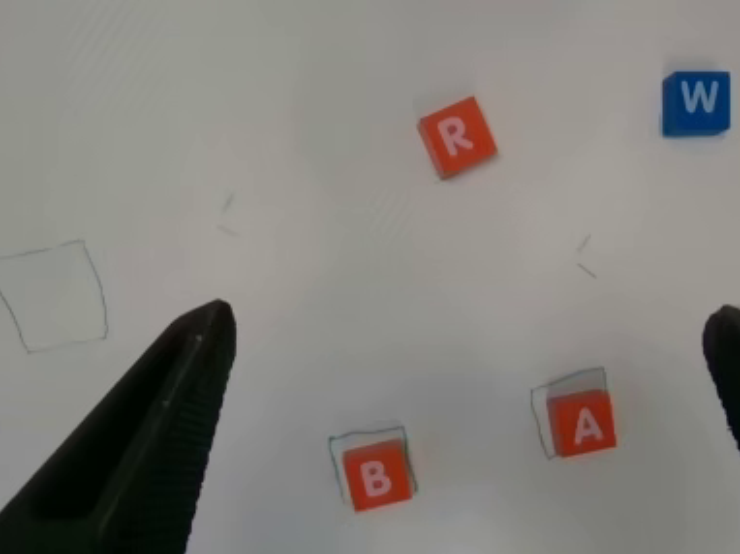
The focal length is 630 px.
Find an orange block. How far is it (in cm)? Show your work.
Location: (580, 409)
Endpoints: (577, 394), (587, 451)
Span in the image = √((587 - 577)² + (451 - 394)²) = 58 px
Actual span ≈ 3.0 cm
Depth = focal length · actual span / span in the image = 630 · 3.0 / 58 = 32.6 cm
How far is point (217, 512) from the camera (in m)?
0.32
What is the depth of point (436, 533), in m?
0.33
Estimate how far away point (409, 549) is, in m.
0.33
